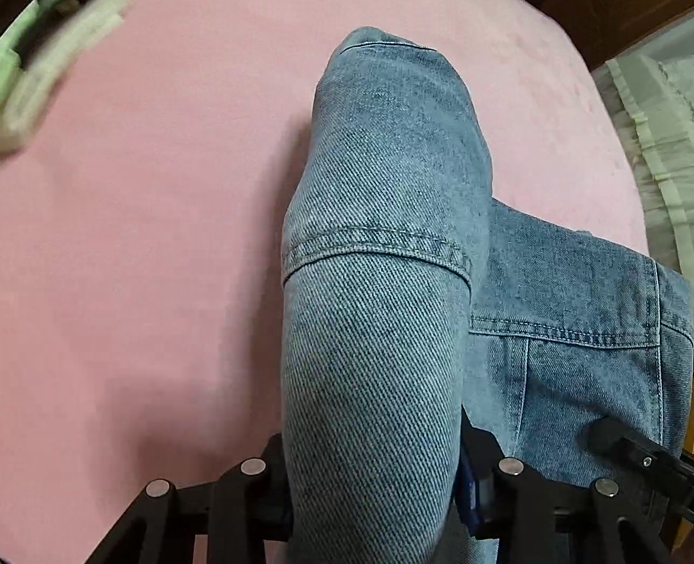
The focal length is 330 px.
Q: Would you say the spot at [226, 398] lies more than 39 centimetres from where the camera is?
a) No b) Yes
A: a
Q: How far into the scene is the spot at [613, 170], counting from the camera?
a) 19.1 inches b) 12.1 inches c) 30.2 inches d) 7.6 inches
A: a
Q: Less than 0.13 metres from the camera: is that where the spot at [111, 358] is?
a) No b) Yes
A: a
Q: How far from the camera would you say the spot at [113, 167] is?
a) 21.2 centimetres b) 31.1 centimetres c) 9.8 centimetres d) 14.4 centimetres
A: a
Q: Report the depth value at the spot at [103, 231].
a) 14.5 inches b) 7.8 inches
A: b
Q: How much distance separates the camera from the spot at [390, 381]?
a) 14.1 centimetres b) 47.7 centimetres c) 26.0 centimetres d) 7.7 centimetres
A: d
